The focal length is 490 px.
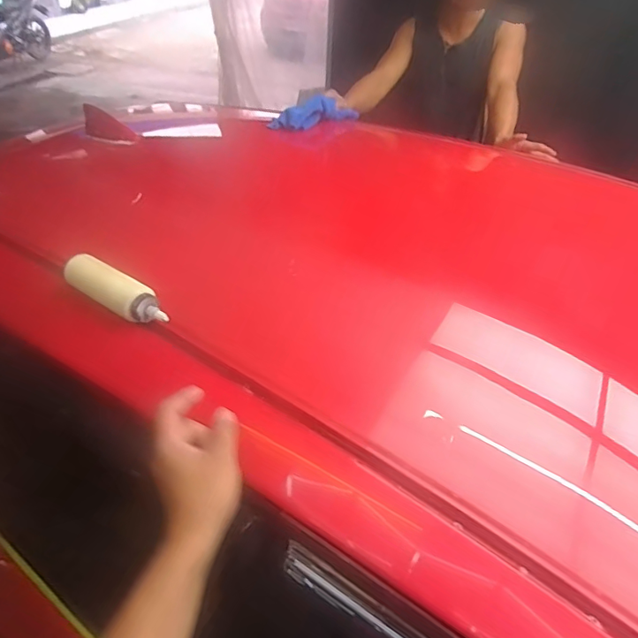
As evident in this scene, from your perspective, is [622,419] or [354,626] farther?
[622,419]

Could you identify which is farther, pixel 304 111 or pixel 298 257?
pixel 298 257

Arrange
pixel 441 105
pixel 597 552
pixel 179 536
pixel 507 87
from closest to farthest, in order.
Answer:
pixel 179 536
pixel 597 552
pixel 507 87
pixel 441 105

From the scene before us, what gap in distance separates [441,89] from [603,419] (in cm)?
115.7

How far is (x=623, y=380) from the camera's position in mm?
1518

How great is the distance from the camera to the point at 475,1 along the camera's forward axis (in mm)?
1745

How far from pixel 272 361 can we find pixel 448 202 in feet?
2.63

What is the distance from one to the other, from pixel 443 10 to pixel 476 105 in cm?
48.2

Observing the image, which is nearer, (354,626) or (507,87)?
(354,626)

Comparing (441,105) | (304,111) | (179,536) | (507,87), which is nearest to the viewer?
(179,536)

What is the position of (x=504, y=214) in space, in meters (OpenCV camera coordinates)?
(0.619, -0.350, 1.650)

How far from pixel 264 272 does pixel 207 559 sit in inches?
49.21

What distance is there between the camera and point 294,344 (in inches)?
65.35

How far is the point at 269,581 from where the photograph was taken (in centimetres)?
93.0

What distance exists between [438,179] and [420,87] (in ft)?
1.00

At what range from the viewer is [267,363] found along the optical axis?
163.0cm

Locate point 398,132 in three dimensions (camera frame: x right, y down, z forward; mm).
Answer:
(271, -633, 1671)

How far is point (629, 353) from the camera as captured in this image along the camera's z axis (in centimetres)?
150.2

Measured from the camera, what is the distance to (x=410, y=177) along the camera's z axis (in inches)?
66.46

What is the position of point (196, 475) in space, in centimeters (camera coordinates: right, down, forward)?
(-11.3, 14.5, 45.7)

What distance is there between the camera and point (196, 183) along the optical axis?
62.96 inches

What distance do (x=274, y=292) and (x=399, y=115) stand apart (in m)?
0.73

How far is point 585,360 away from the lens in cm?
157.6
